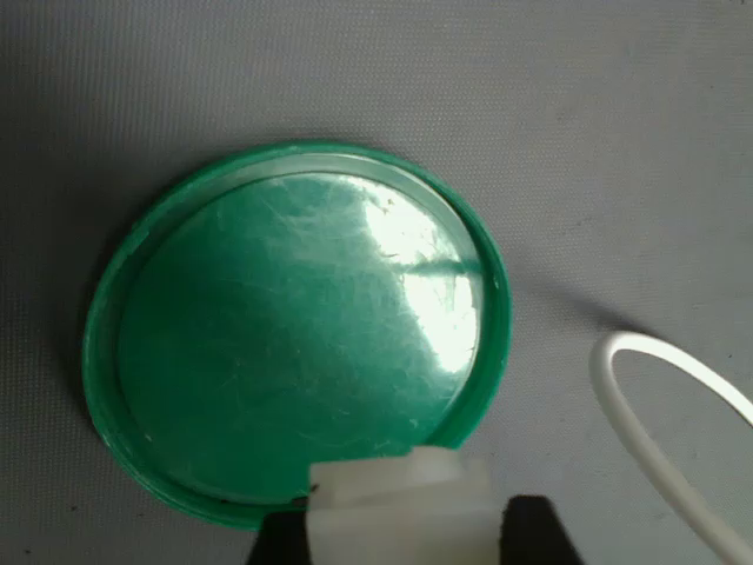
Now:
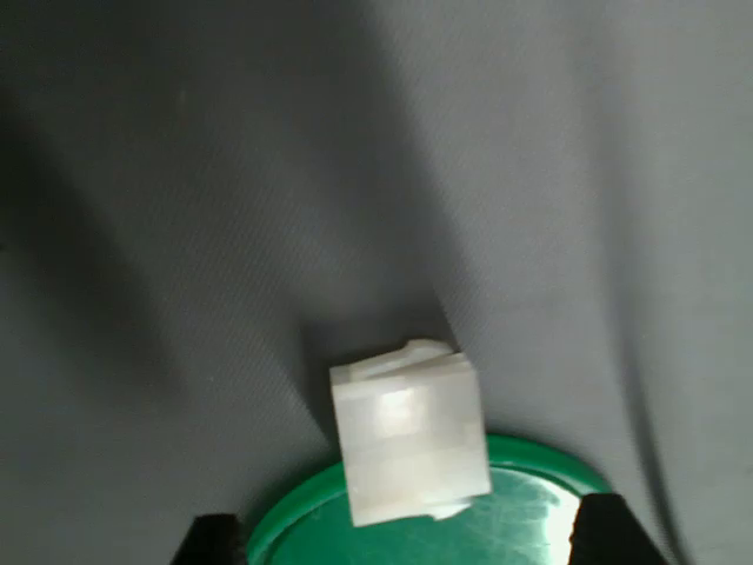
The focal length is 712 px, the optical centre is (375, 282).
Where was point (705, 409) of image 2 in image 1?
[508, 74]
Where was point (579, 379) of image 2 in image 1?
[372, 72]
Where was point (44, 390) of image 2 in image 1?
out of view
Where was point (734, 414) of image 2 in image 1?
[540, 73]
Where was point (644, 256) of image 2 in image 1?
out of view
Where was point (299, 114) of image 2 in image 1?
out of view
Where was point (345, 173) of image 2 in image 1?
out of view
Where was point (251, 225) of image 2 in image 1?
out of view
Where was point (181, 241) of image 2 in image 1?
out of view
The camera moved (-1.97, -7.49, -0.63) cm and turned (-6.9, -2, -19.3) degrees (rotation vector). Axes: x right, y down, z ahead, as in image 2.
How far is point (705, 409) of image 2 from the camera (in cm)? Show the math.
In image 1: (508, 74)
Lens distortion: small
Without the rotation = (508, 74) rotated by (6.9, 2, 19.3) degrees = (619, 40)
Shift in y = 40 - 409 = -369 px
Pixels from centre = 40 - 282 = -242 px
Depth = (focal length * move down - pixels from centre * move ahead) / shift = (712 * (-7.49) - (-242) * (-0.63)) / (-369) = (-5332.88 - 152.46) / (-369) = -5485.34 / (-369) = 14.9 cm
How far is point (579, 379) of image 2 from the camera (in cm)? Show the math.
In image 1: (372, 72)
Lens distortion: small
Without the rotation = (372, 72) rotated by (6.9, 2, 19.3) degrees = (484, -8)
Shift in y = -8 - 379 = -387 px
Pixels from centre = -8 - 282 = -290 px
Depth = (focal length * move down - pixels from centre * move ahead) / shift = (712 * (-7.49) - (-290) * (-0.63)) / (-387) = (-5332.88 - 182.7) / (-387) = -5515.58 / (-387) = 14.3 cm
